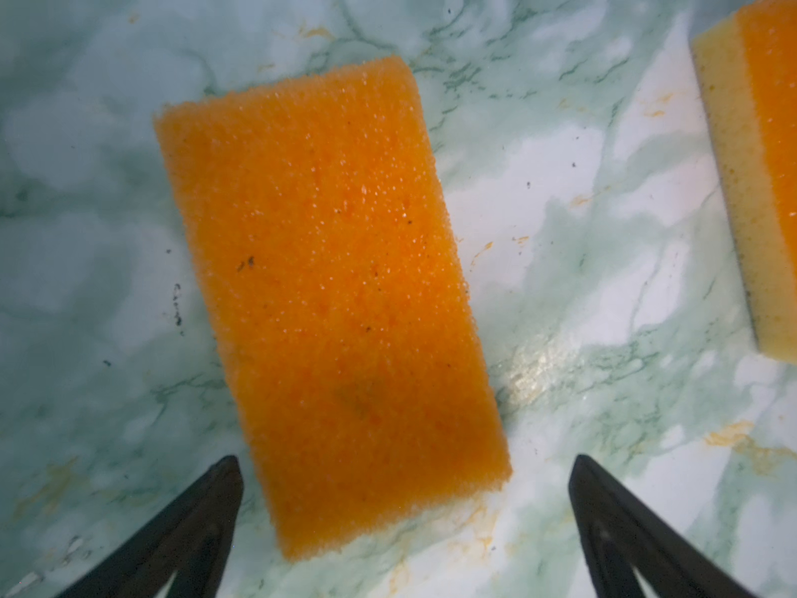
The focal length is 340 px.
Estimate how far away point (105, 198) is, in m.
0.101
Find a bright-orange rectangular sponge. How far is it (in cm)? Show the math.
Position in the image: (300, 166)
Edges: (217, 337), (461, 271)
Apparent size = sqrt((461 - 217)**2 + (337 - 271)**2) = 253 px
Real size ~ 6.6 cm
Depth = focal length * real size / apparent size = 340 * 6.6 / 253 = 8.9 cm
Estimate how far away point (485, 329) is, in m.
0.116
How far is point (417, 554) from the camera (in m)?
0.115
